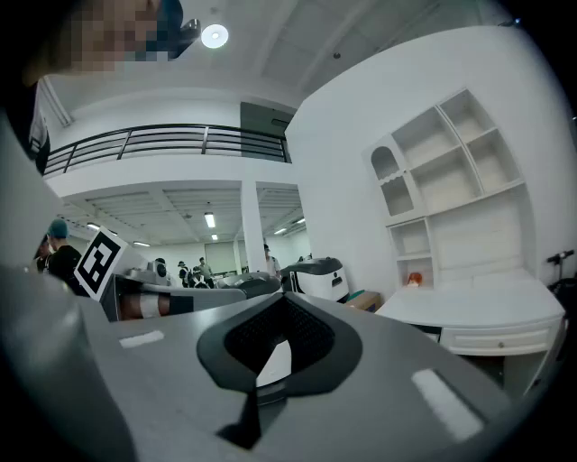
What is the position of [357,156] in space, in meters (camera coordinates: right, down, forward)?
(0.723, -0.745, 1.236)

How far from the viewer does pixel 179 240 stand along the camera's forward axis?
419.1 cm

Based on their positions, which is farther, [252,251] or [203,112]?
[203,112]

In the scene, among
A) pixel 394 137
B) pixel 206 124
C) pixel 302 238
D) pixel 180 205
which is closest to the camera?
pixel 394 137

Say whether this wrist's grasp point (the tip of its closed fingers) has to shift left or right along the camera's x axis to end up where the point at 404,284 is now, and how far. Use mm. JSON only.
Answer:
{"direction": "right", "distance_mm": 911}

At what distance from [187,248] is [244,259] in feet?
7.524

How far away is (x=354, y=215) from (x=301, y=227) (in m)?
3.907

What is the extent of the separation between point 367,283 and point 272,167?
83.54 inches

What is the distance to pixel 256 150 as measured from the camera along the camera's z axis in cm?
233.8

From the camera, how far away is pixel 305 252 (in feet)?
16.667

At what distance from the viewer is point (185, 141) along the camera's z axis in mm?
1714

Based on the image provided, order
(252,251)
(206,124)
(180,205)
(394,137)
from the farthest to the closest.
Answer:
(180,205), (206,124), (252,251), (394,137)

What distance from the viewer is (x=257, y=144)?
7.615 feet

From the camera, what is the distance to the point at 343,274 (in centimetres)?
132.2

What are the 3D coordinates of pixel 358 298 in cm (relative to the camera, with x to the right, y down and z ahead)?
(62.7, 62.4, 105.9)

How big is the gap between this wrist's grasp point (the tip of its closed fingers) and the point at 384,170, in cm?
113.0

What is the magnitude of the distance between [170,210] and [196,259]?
2752 mm

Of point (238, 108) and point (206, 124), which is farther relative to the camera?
point (238, 108)

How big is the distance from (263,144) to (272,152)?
246mm

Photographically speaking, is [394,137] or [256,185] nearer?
[394,137]

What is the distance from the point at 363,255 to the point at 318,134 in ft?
5.541

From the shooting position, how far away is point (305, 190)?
209.7cm

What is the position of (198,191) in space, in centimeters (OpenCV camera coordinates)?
(-164.1, -67.1, 221.2)

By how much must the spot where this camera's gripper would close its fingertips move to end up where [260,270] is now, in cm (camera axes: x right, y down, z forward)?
(-34.8, 48.5, 157.6)

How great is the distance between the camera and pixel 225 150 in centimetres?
204.3

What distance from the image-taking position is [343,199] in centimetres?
146.1

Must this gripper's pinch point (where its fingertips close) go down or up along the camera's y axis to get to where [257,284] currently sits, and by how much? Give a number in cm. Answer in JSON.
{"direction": "down", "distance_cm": 32.1}
